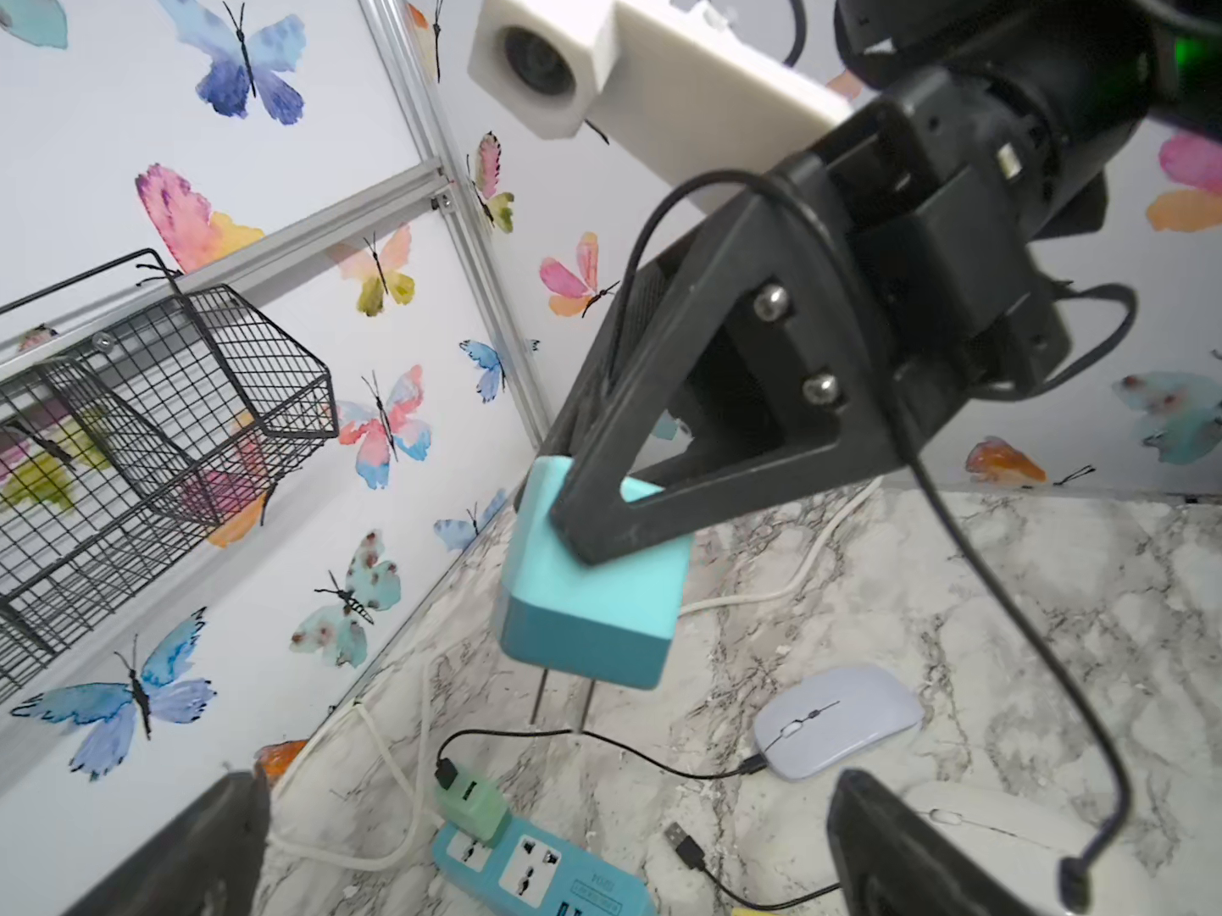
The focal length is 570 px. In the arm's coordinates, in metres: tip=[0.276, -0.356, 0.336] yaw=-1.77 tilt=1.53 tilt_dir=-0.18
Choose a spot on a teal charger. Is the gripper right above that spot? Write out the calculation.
Teal charger: at (580, 630)
Where the gripper would land: below the picture
Error right in the picture ≈ 0.012 m
Error up in the picture ≈ 0.024 m
Picture right, in the arm's axes = (cos(yaw), sin(yaw)) = (cos(-1.77), sin(-1.77)) = (-0.198, -0.980)
Picture up, in the arm's axes = (-sin(yaw), cos(yaw)) = (0.980, -0.198)
Move = error right · picture right + error up · picture up = 0.012 · (-0.198, -0.980) + 0.024 · (0.980, -0.198) = (0.021, -0.017) m
New position = tip + move = (0.276, -0.356) + (0.021, -0.017) = (0.297, -0.373) m
Length of the move = √(0.021² + (-0.017)²) = 0.027 m
Lined up (within 0.02 m)? 0.027 ≥ 0.02, so no
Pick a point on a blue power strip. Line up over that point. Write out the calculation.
Blue power strip: at (549, 893)
Where the gripper would land: below the picture
Error right in the picture ≈ -0.091 m
Error up in the picture ≈ 0.135 m
Picture right, in the arm's axes = (cos(yaw), sin(yaw)) = (cos(-1.77), sin(-1.77)) = (-0.198, -0.980)
Picture up, in the arm's axes = (-sin(yaw), cos(yaw)) = (0.980, -0.198)
Move = error right · picture right + error up · picture up = -0.091 · (-0.198, -0.980) + 0.135 · (0.980, -0.198) = (0.150, 0.062) m
New position = tip + move = (0.276, -0.356) + (0.150, 0.062) = (0.426, -0.294) m
Length of the move = √(0.150² + 0.062²) = 0.162 m
Already lined up (within 0.02 m)? 0.162 ≥ 0.02, so no
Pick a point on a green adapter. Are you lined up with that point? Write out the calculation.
Green adapter: at (471, 801)
Where the gripper would land: below the picture
Error right in the picture ≈ -0.131 m
Error up in the picture ≈ 0.175 m
Picture right, in the arm's axes = (cos(yaw), sin(yaw)) = (cos(-1.77), sin(-1.77)) = (-0.198, -0.980)
Picture up, in the arm's axes = (-sin(yaw), cos(yaw)) = (0.980, -0.198)
Move = error right · picture right + error up · picture up = -0.131 · (-0.198, -0.980) + 0.175 · (0.980, -0.198) = (0.197, 0.094) m
New position = tip + move = (0.276, -0.356) + (0.197, 0.094) = (0.473, -0.262) m
Length of the move = √(0.197² + 0.094²) = 0.218 m
Lined up (within 0.02 m)? 0.218 ≥ 0.02, so no
